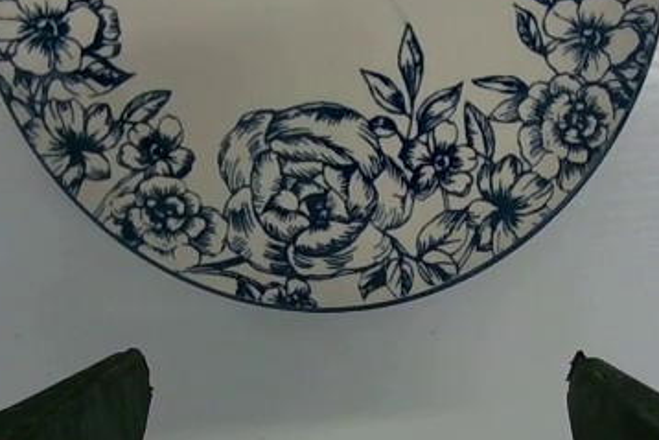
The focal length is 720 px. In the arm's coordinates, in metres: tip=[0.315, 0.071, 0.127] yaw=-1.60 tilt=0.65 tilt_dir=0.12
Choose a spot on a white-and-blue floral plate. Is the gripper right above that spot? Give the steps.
White-and-blue floral plate: at (319, 45)
Going straight down, the gripper lands at: (403, 270)
Error right in the image ≈ -0.028 m
Error up in the image ≈ 0.075 m
Image right, in the arm's axes = (cos(yaw), sin(yaw)) = (cos(-1.60), sin(-1.60)) = (-0.029, -1.000)
Image up, in the arm's axes = (-sin(yaw), cos(yaw)) = (1.000, -0.029)
Move = error right × image right + error up × image up = -0.028 × (-0.029, -1.000) + 0.075 × (1.000, -0.029) = (0.076, 0.026) m
Goal = tip + move = (0.315, 0.071) + (0.076, 0.026) = (0.391, 0.097) m
Distance to move = √(0.076² + 0.026²) = 0.080 m
Lined up (within 0.02 m)? 0.080 ≥ 0.02, so no
